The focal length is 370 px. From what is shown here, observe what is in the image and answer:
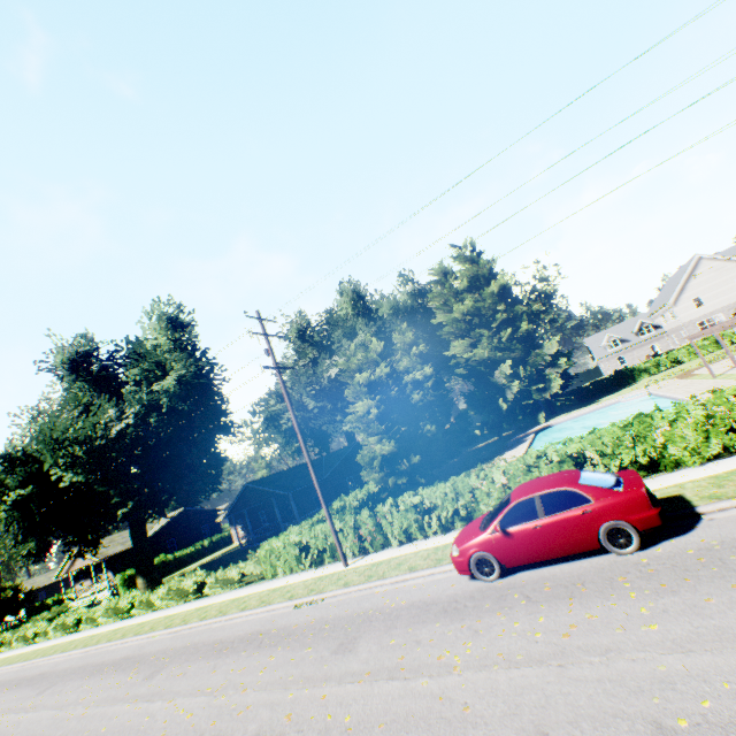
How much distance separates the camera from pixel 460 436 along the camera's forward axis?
39.6 m

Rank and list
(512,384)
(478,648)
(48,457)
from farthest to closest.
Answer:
(512,384) > (48,457) > (478,648)

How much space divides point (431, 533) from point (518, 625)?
772 cm

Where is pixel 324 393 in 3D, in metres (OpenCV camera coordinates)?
(-5.05, 3.03, 43.12)

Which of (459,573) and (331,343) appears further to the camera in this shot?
(331,343)

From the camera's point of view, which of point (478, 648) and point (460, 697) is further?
point (478, 648)

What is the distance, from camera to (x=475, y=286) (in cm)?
4641

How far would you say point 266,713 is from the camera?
7.17 meters

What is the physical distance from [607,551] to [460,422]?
3164cm

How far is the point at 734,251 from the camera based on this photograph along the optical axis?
4975cm

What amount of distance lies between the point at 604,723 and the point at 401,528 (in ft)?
35.6

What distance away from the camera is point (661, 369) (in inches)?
1745

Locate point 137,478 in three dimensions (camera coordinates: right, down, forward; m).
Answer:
(-18.69, 9.00, 29.83)

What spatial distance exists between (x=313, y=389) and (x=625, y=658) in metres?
39.5

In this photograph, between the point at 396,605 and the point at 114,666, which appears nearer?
the point at 396,605

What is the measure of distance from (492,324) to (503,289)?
5.11 m

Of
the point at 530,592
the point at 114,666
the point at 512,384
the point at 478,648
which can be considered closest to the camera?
the point at 478,648

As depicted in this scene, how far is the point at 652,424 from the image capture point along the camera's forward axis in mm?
11070

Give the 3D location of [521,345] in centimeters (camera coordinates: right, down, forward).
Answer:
(1787, -261, 4284)

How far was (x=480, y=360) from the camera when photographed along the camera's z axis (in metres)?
44.4

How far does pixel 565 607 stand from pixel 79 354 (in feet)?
118

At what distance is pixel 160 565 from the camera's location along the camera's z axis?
41250 millimetres

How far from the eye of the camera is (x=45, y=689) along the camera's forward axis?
603 inches
